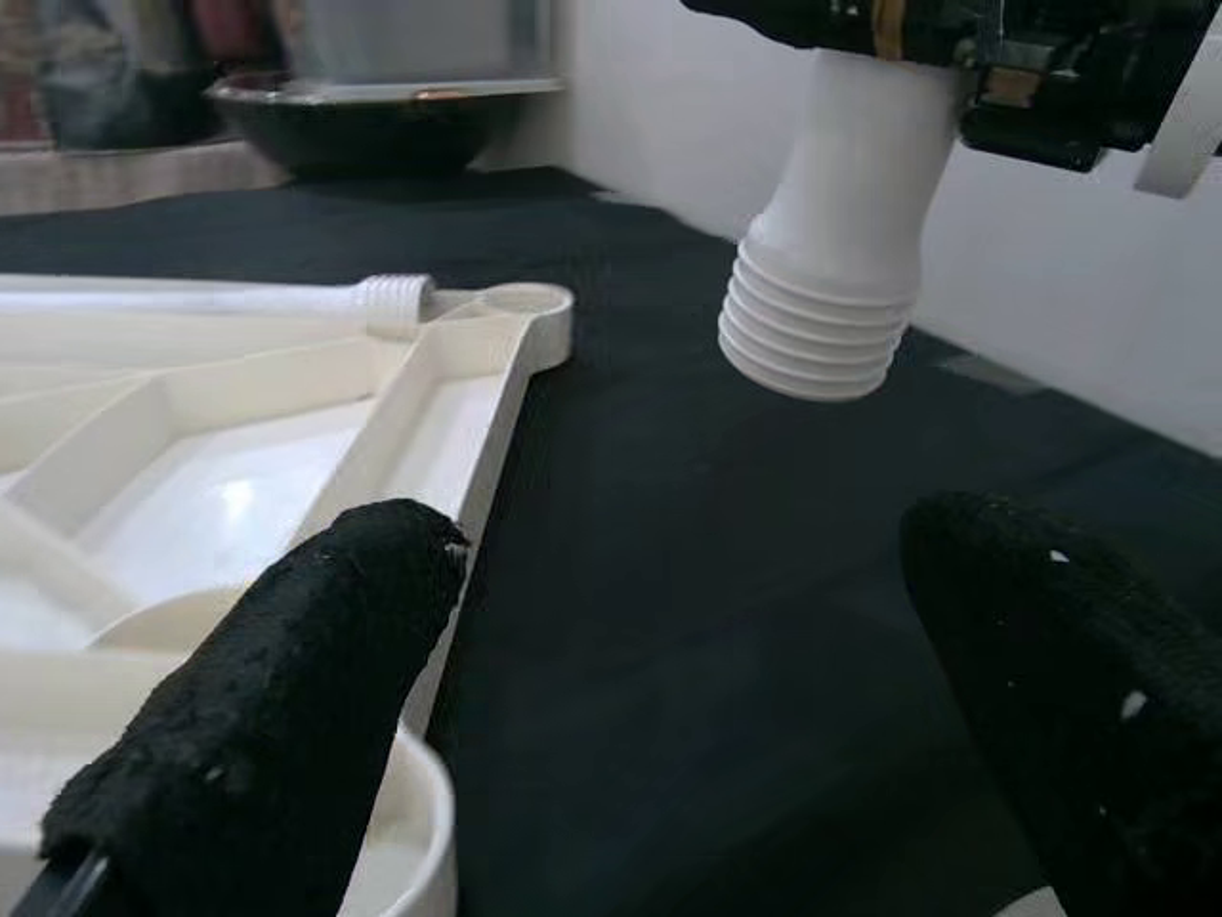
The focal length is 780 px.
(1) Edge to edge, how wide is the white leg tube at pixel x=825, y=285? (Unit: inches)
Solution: About 1.5 inches
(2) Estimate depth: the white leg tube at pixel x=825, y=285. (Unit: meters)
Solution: About 0.190 meters
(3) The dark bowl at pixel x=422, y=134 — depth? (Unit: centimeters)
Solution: About 86.3 centimeters
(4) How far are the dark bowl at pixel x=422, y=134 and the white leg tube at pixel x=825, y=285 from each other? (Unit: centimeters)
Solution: About 79.2 centimeters
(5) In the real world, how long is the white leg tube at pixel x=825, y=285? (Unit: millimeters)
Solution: About 82 millimeters
